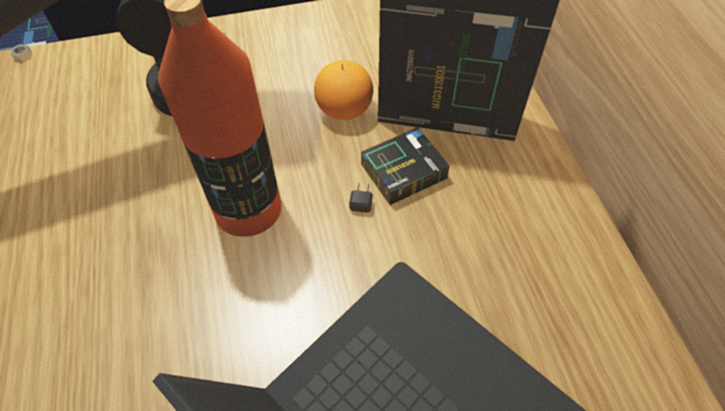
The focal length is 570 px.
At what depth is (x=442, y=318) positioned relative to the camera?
631mm

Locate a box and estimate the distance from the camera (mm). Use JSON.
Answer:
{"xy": [404, 165], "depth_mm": 734}

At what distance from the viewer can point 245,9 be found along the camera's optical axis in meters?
1.357

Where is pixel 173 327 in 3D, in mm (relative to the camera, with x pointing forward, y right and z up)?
(642, -215, -138)

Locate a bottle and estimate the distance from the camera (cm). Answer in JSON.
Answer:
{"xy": [220, 121], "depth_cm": 53.9}

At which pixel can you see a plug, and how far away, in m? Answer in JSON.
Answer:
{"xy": [361, 200], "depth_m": 0.714}

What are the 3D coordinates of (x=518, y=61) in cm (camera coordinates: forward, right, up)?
(67.9, 18.7, 17.3)

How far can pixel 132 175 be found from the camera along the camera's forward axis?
76.6cm

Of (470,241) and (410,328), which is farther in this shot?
(470,241)

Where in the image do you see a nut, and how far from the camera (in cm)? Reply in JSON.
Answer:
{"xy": [21, 53], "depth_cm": 88.7}

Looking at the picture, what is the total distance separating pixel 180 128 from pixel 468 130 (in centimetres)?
40.3

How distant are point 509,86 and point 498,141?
10.0 centimetres

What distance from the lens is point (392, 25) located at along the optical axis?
67.3 cm

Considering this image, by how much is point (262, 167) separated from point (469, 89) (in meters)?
0.291

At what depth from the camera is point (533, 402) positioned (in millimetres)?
579

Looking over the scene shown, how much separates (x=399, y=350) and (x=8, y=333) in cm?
44.1

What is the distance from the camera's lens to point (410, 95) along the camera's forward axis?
0.760 metres

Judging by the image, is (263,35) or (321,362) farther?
(263,35)

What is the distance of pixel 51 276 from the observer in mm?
680

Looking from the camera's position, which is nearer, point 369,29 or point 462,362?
point 462,362

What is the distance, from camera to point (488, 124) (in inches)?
30.53
